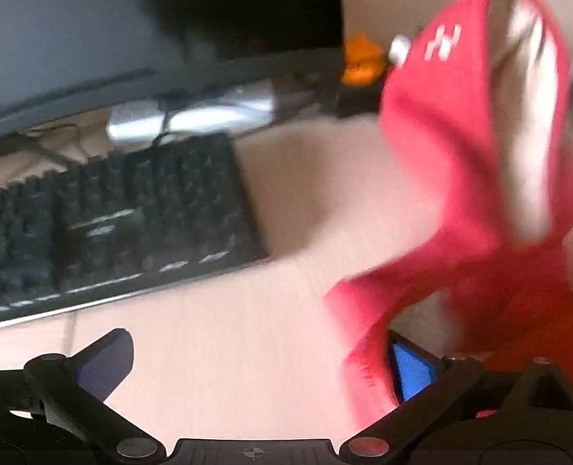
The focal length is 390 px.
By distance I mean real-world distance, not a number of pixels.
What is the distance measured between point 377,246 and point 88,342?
21.8cm

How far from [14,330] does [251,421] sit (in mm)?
177

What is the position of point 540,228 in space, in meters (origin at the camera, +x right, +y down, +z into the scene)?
(0.197, -0.004, 0.266)

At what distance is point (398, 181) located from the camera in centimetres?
36.1

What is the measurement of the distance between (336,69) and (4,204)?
0.294 metres

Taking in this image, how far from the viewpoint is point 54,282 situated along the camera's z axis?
0.240 m

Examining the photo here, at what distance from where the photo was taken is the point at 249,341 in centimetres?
24.2

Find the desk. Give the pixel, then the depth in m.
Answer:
(262, 312), 0.259 m

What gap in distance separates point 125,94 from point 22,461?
29.6 centimetres

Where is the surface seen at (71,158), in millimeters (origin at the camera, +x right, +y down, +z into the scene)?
(-222, -79, 372)

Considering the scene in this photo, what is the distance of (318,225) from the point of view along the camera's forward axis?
0.320 meters

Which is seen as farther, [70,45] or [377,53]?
[377,53]

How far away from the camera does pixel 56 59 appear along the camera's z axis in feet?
0.828

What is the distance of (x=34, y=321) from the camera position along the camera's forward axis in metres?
0.236

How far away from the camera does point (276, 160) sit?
14.98 inches

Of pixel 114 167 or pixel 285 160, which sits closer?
pixel 114 167

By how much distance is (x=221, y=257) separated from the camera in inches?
10.42

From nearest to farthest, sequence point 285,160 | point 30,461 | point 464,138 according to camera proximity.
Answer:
1. point 30,461
2. point 464,138
3. point 285,160
